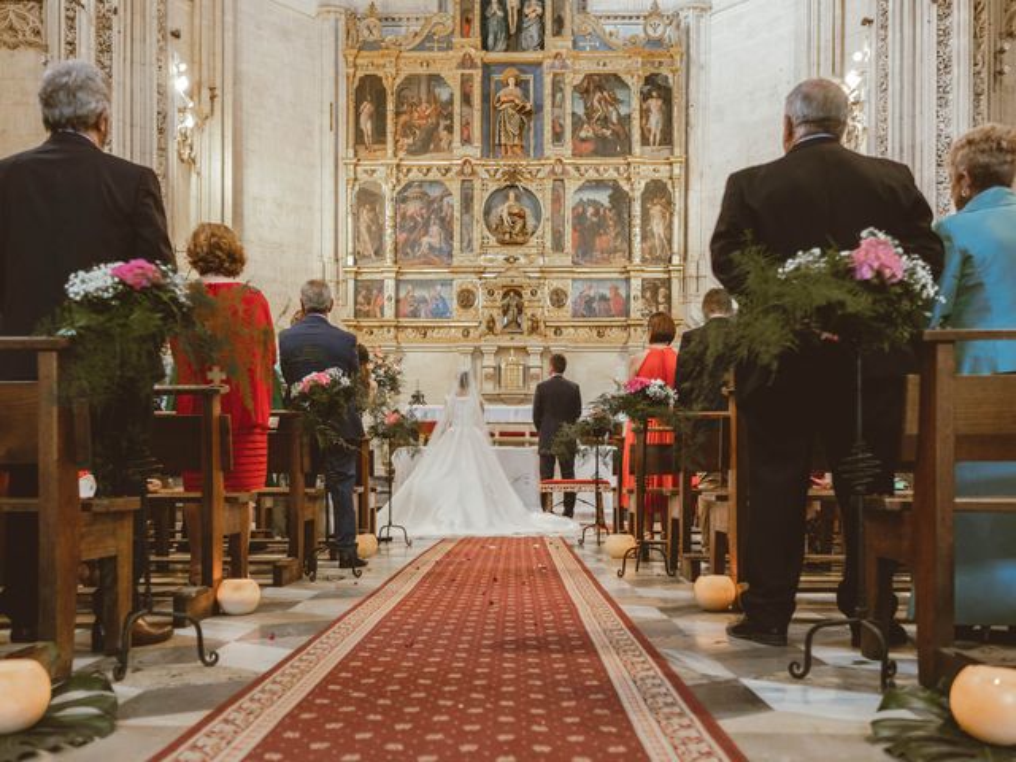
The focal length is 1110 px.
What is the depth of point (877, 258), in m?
3.37
